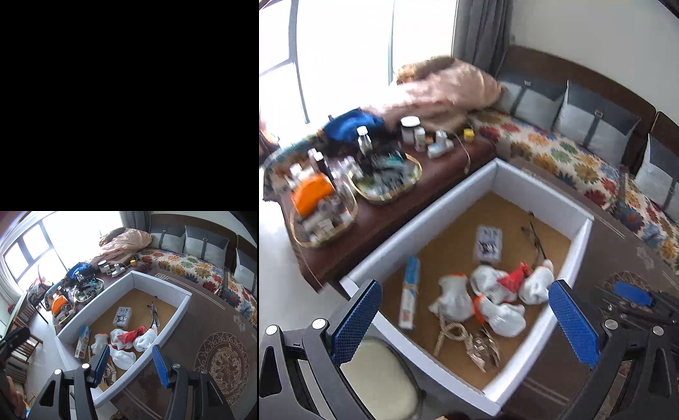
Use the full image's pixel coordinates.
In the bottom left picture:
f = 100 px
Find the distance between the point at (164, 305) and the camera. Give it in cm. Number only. 42
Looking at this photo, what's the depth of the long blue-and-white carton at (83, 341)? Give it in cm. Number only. 37
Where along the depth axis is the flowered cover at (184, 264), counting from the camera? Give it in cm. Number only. 72
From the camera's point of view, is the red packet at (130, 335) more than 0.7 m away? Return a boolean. False
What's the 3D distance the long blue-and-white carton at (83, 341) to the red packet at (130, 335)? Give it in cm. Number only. 20
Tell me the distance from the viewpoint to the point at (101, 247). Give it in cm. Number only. 98
